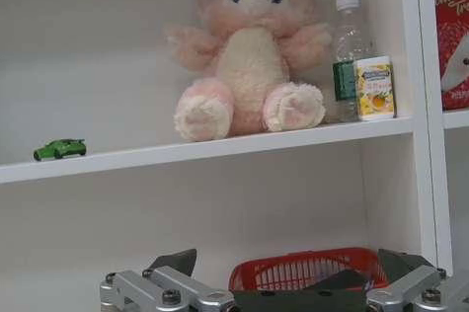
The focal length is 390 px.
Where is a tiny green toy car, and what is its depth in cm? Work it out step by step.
Pixel: (59, 149)
Edge pixels: (33, 153), (85, 145)
Size in the image = √((85 − 33)² + (153 − 145)²) = 53 px
True size ≈ 7.4 cm
Depth = focal length × true size / size in the image = 390 × 7.4 / 53 = 54.5 cm
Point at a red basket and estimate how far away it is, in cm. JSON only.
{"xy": [305, 272], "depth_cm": 70.9}
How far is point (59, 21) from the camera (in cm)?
65.5
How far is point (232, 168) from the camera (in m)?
0.695
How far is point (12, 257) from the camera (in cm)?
69.5
